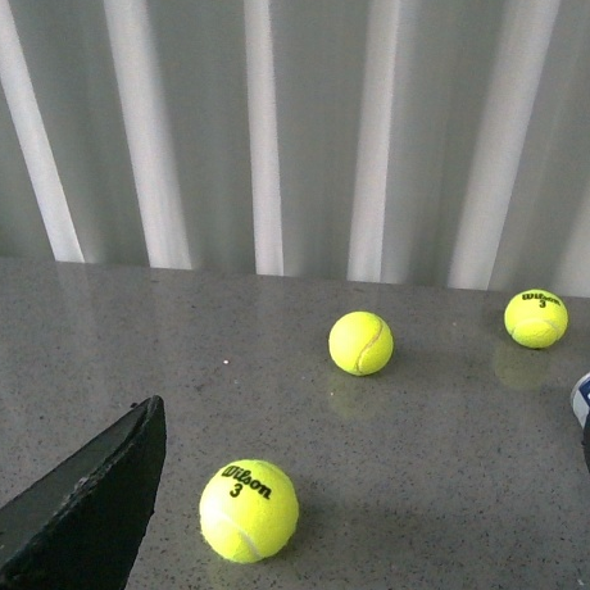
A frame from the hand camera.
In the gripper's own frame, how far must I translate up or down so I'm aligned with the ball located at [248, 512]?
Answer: You'd move 20.5 cm down.
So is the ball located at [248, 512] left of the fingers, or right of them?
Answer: Left, I think.
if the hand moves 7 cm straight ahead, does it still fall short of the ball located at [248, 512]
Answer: yes
